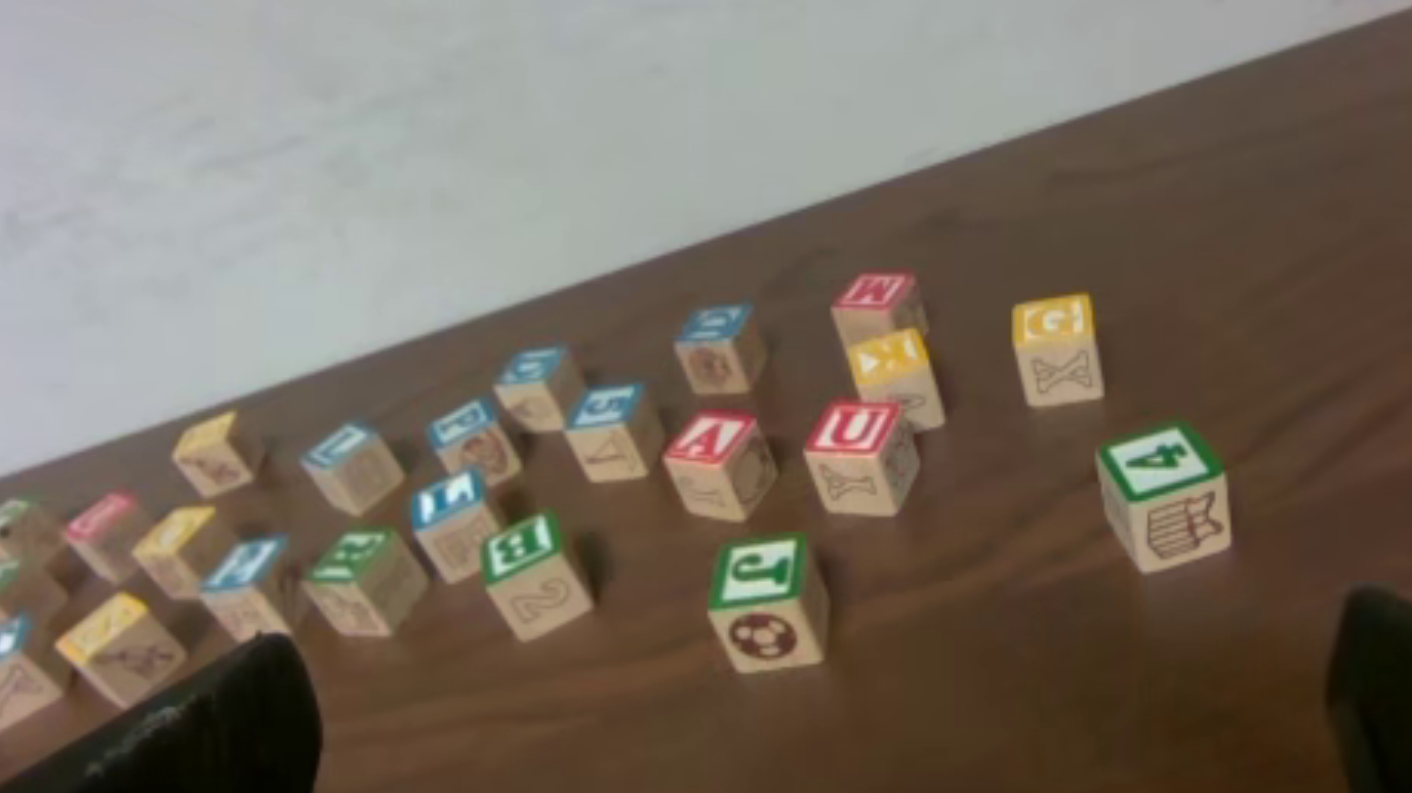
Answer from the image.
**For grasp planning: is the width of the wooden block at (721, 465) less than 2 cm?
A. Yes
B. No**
B.

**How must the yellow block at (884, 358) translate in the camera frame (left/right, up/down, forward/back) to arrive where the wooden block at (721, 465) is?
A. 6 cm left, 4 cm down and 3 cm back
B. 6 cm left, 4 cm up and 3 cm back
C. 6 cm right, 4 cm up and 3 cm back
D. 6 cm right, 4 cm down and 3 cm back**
A.

